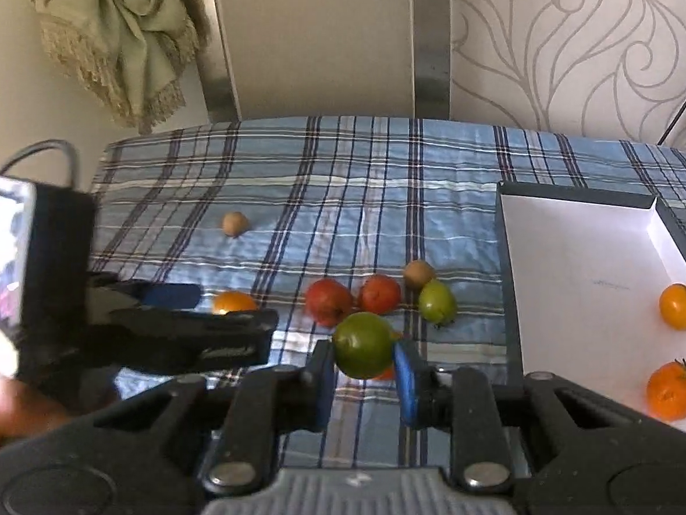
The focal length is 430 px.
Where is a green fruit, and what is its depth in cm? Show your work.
Location: (436, 299)
Edges: (424, 286), (449, 322)
Size in pixels = sqrt((449 - 424)^2 + (322 - 286)^2) = 44 px
True size: about 3.2 cm
Distance = focal length * true size / size in pixels = 430 * 3.2 / 44 = 31.3 cm
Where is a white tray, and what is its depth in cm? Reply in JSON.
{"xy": [587, 260], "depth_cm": 34.4}
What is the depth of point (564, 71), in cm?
58.6
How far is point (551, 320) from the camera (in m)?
0.30
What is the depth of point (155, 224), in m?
0.44
